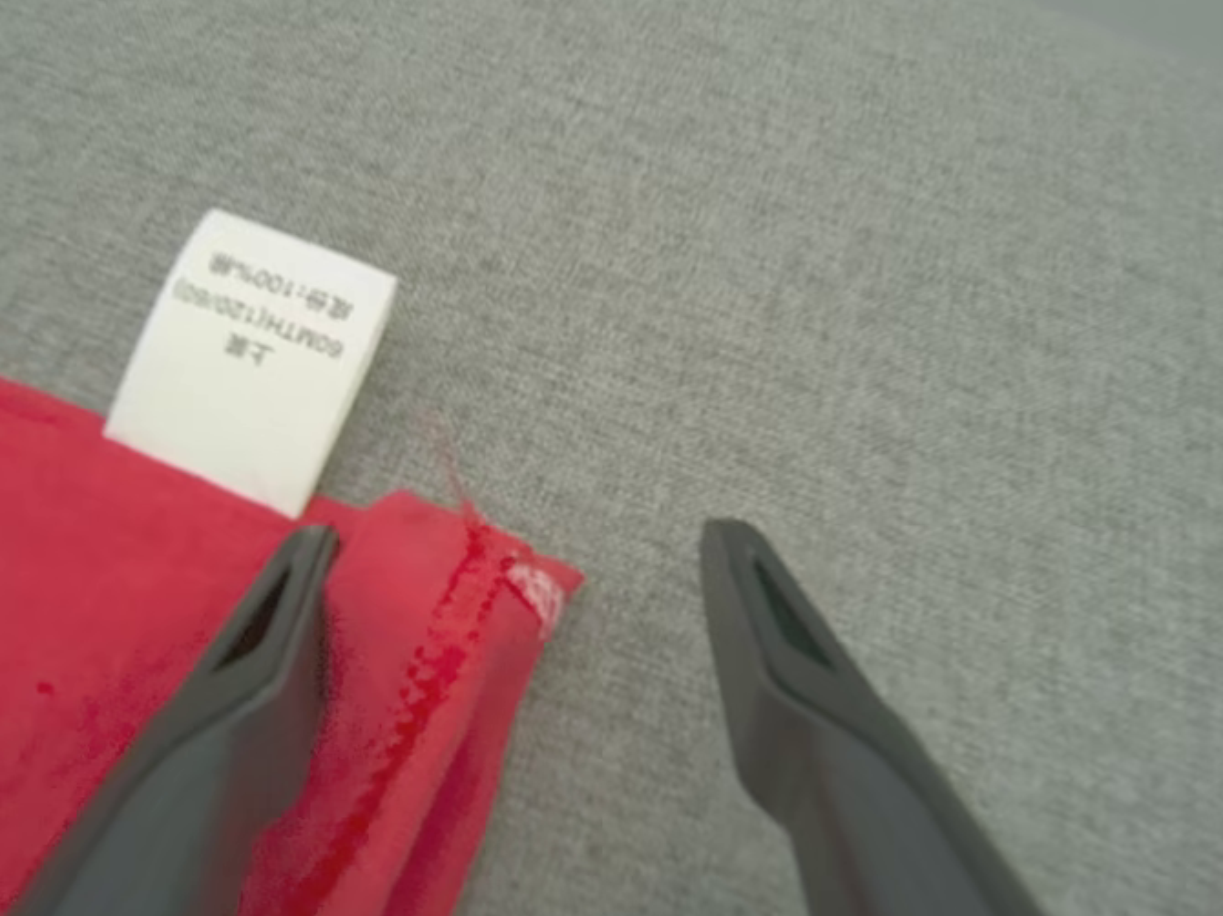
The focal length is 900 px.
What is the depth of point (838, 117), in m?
0.164
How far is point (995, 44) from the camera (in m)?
0.182
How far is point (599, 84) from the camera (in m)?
0.162
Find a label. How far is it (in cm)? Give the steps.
Position in the image: (271, 311)
Endpoints: (200, 476), (301, 241)
Span in the image = sqrt((301 - 200)**2 + (476 - 241)**2) = 256 px
Actual span ~ 3.3 cm
Distance = focal length * actual span / span in the image = 900 * 3.3 / 256 = 11.6 cm
